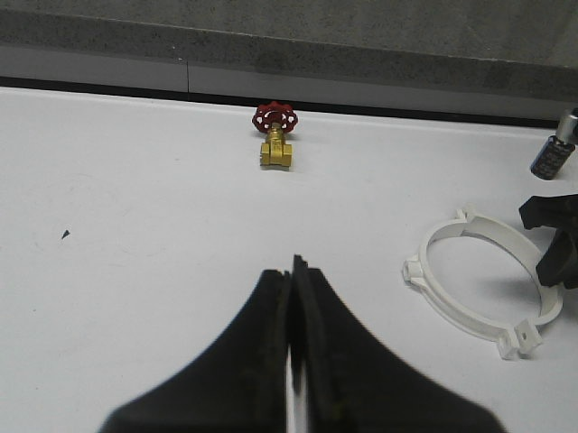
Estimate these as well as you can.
For this image, is the surface at <451, 186> less than 25 cm away from the camera? (yes/no) -> no
For the log: distance between the surface at <267, 36> and the surface at <109, 115>? -> 20.7 cm
Which of the surface at <429, 291> and the surface at <109, 115> is at the greater distance from the camera? -> the surface at <109, 115>
At what distance from the camera does the surface at <205, 324> appear? -> 34.4 cm
I'm wondering how far the surface at <85, 133> is from the surface at <205, 324>. -> 27.7 cm
distance camera the surface at <403, 42> -> 53.9 cm
Range to the surface at <85, 133>? -> 49.4 cm
